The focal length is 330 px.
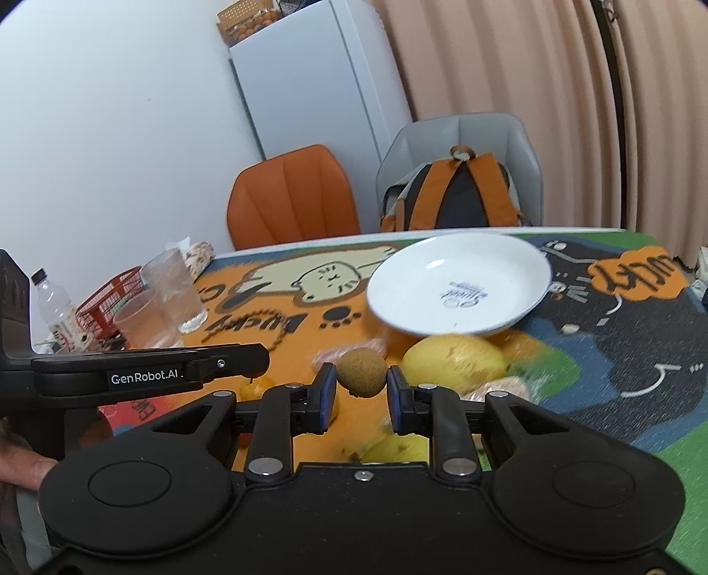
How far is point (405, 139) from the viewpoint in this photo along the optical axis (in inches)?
34.91

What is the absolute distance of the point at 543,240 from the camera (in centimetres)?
43.3

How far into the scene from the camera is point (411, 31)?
113.8 centimetres

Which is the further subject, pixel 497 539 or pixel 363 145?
pixel 363 145

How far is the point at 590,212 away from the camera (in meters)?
1.286

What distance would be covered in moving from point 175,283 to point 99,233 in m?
0.534

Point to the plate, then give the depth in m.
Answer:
(460,283), 0.389 m

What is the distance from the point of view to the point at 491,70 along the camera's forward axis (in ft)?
3.697

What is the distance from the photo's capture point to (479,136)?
30.70 inches

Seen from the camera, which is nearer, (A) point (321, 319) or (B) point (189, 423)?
(B) point (189, 423)

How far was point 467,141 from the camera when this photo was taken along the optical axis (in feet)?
2.665

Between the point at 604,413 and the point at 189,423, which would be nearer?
the point at 189,423

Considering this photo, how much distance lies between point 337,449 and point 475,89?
59.34 inches

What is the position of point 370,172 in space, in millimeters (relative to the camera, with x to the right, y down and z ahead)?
(25, -433, 1147)

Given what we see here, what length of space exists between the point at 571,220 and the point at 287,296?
4.787 ft

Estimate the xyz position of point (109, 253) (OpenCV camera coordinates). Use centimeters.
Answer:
(-71.6, -10.8, 72.5)

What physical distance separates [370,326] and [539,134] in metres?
1.352

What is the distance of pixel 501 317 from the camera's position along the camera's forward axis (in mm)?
319
